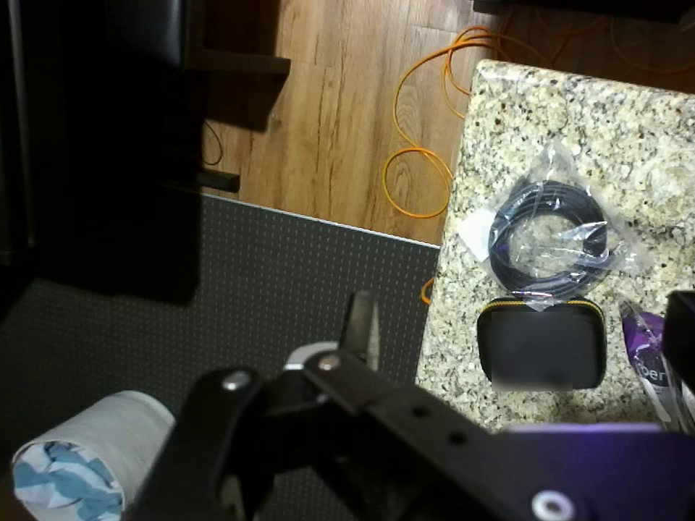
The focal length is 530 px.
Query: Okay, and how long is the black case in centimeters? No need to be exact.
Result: About 14 cm.
